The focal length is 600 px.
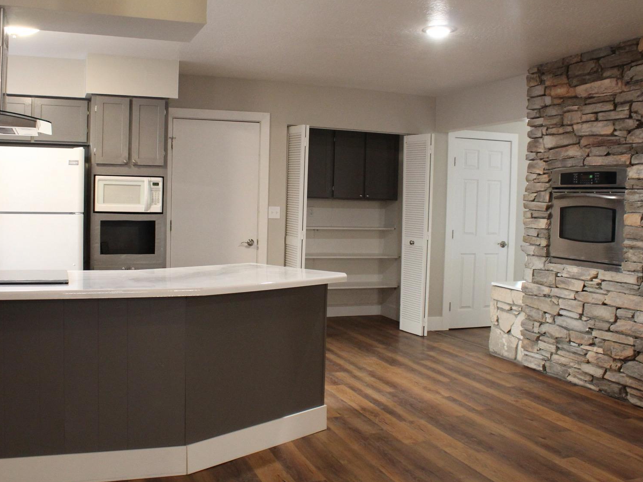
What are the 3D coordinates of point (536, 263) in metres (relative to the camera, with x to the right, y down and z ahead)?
(1.69, 0.18, 4.83)

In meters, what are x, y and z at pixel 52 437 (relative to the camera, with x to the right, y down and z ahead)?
(-1.18, 0.86, 2.60)

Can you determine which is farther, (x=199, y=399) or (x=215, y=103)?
(x=215, y=103)

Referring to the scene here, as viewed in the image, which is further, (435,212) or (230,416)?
(435,212)

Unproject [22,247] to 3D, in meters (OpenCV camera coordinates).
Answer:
(-2.22, 0.05, 4.37)

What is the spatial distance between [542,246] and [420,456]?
2334mm

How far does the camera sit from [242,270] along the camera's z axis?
3360mm

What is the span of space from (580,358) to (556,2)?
2476 mm

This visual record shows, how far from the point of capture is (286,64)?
495 cm

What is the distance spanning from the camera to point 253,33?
4.00 m

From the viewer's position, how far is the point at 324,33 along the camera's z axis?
13.2 feet

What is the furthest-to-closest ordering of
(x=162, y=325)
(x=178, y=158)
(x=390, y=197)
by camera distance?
(x=390, y=197)
(x=178, y=158)
(x=162, y=325)

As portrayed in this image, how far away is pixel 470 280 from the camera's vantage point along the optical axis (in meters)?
6.44

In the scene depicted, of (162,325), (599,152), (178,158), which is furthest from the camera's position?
(178,158)

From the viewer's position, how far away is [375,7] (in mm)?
3470

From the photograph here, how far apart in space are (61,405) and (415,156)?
14.0 feet

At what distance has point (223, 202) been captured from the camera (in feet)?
18.1

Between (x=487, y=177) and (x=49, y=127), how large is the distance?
4.66 meters

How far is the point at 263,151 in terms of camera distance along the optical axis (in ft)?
18.5

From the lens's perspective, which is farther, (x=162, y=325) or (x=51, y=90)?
(x=51, y=90)

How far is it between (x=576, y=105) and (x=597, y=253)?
1.10 m

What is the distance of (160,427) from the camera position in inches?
108

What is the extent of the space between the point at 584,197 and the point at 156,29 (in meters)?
3.17
